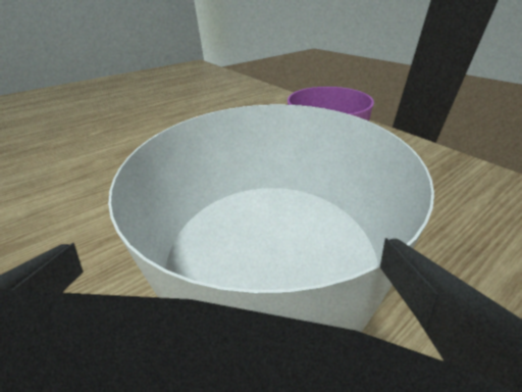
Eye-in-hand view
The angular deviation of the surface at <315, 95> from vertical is 0°.
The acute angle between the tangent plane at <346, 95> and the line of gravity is 1°.
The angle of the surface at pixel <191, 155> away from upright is 1°.
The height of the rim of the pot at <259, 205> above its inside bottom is 96 mm.
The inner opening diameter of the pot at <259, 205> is 189 mm.
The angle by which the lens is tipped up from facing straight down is 51°.
